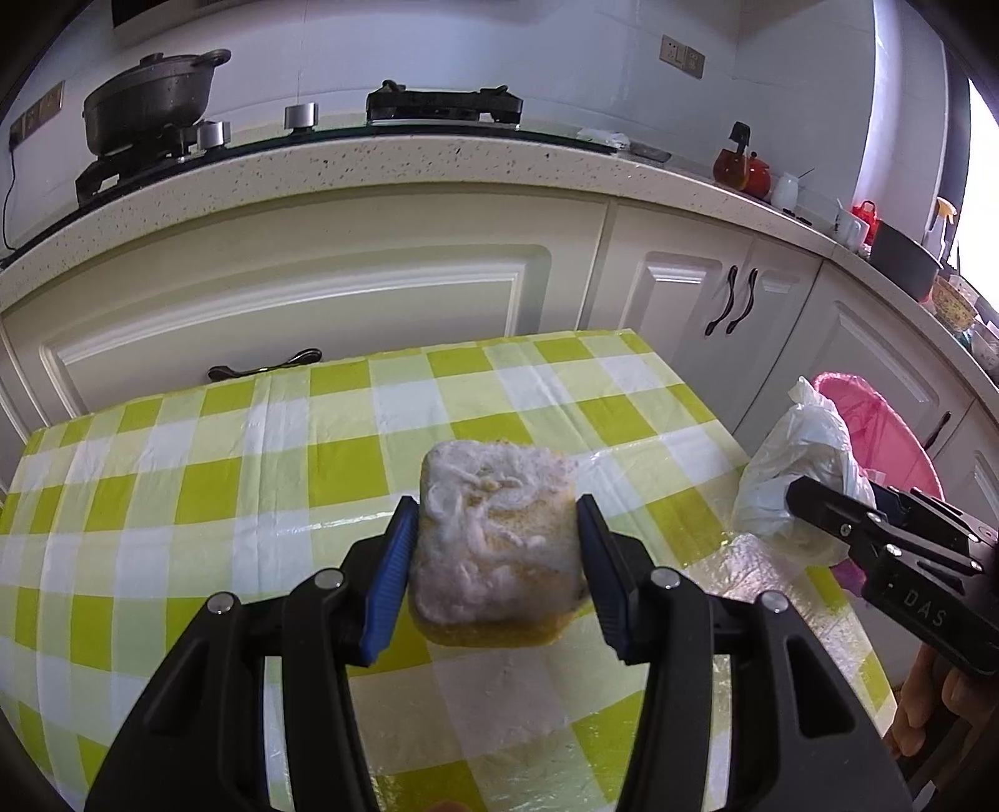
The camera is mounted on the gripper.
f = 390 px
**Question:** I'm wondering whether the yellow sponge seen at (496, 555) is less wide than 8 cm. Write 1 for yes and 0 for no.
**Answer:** 1

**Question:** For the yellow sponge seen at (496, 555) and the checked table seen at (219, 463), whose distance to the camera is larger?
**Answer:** The checked table.

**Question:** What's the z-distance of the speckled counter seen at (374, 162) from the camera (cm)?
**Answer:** 23.8 cm.

